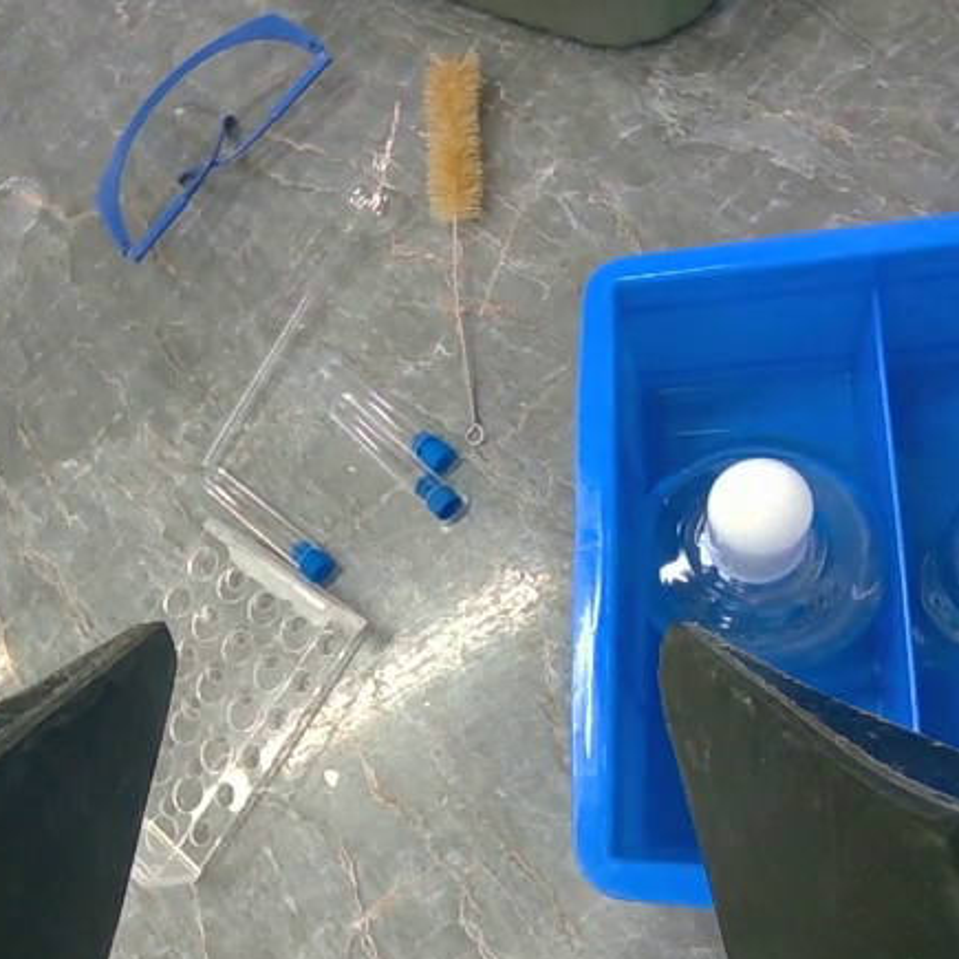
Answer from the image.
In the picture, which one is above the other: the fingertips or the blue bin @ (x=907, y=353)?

The blue bin @ (x=907, y=353)

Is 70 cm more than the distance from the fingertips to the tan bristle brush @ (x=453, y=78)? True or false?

True

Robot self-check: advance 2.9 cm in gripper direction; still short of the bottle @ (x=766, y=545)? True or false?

True

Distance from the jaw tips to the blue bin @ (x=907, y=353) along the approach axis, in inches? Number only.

7

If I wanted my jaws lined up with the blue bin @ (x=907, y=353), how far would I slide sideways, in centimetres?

18 right

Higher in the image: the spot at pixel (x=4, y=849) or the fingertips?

The fingertips

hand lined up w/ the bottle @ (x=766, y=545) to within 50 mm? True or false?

False

